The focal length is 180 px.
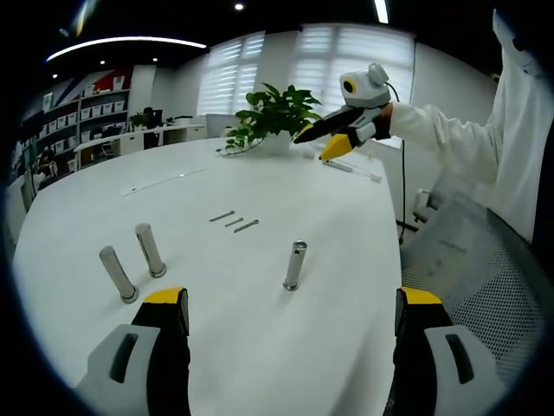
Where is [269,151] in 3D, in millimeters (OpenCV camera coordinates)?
(-91, -284, 832)

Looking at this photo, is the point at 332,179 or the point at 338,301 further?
the point at 332,179

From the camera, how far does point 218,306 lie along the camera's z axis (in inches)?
6.39

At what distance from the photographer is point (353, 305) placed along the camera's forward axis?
188 mm

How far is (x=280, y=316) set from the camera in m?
0.166

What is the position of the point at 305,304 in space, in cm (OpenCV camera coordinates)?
(1.8, 10.3, 18.4)

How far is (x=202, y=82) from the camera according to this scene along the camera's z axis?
3024 mm

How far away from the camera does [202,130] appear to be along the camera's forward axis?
270.3 centimetres

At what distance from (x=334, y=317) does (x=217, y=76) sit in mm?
4171

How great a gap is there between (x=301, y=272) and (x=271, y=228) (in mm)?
104

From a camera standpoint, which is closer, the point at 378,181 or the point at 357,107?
the point at 357,107

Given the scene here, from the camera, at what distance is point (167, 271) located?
0.181 meters

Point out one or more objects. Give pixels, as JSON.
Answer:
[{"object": "mesh chair", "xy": [485, 286]}]

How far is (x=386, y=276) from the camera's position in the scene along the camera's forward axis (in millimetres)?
239

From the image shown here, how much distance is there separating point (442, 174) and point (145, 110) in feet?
16.267

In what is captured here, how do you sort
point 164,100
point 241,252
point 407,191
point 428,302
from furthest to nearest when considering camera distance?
point 164,100 → point 407,191 → point 241,252 → point 428,302

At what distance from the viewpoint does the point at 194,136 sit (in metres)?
2.613

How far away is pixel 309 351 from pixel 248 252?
15.2 cm
